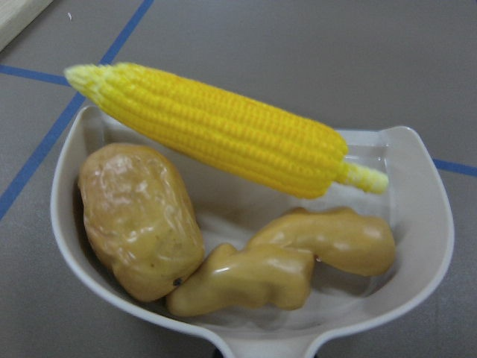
Can the hand, opened 1 in, get around the corn located at [287, 152]? (Y/N)
Answer: N
